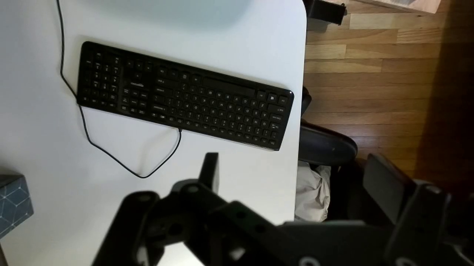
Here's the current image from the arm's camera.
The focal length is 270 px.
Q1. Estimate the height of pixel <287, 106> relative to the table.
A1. 1.6 cm

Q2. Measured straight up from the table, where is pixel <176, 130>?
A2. 0.0 cm

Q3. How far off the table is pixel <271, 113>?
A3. 1.7 cm

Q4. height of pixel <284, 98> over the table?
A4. 1.5 cm

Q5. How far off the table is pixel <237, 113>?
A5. 1.5 cm

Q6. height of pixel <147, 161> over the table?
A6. 0.0 cm

